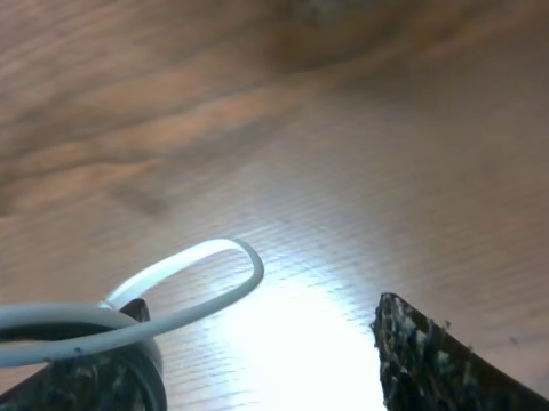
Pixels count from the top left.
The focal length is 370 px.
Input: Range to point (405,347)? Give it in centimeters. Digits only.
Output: 7.3
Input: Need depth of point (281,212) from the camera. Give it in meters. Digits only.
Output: 0.209
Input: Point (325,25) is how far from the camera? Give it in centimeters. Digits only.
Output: 19.0
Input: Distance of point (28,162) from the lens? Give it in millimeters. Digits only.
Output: 217
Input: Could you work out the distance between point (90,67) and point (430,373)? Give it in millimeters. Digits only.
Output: 218
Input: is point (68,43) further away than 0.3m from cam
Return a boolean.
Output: False
